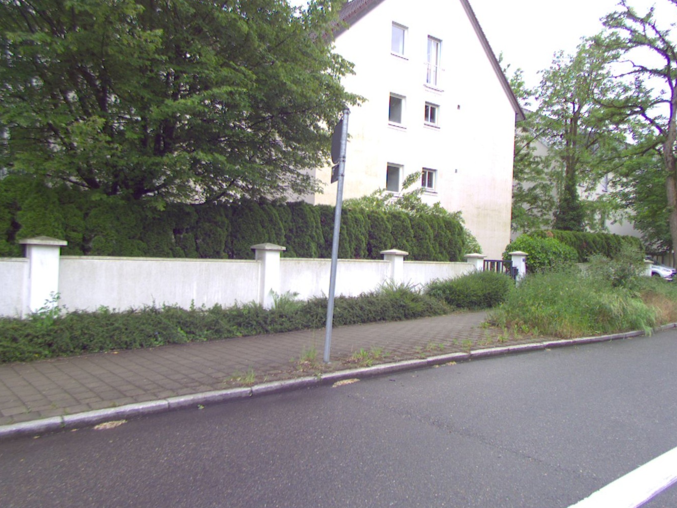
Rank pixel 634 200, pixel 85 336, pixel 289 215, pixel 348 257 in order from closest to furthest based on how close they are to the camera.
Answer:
pixel 85 336 < pixel 289 215 < pixel 348 257 < pixel 634 200

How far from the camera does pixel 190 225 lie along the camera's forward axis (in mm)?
8946

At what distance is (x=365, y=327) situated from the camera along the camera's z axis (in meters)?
9.33

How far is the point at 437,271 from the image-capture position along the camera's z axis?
13794 millimetres

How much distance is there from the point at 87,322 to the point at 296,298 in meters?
4.28

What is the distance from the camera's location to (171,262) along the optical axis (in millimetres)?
8207

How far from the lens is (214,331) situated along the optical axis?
26.2 feet

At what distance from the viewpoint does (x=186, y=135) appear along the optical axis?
8107 millimetres

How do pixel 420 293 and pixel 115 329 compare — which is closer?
pixel 115 329

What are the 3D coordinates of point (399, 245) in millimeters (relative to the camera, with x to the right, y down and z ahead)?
(1565, -206, 13104)

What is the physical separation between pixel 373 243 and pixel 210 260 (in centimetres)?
502

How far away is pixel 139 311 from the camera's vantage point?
7.64 meters

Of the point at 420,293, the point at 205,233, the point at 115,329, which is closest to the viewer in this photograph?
the point at 115,329

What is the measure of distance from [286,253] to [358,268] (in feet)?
6.06

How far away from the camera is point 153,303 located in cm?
803

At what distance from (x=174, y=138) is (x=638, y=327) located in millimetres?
9761

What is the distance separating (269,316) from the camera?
8.82 meters

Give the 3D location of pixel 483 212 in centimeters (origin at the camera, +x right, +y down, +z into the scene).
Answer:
(657, -182, 2329)

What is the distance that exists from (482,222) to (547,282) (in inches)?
525

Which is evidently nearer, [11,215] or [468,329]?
[11,215]

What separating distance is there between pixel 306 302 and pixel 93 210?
419 cm

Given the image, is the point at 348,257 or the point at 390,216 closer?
the point at 348,257

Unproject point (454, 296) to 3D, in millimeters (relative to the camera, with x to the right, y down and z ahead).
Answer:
(2931, 1048, 12879)
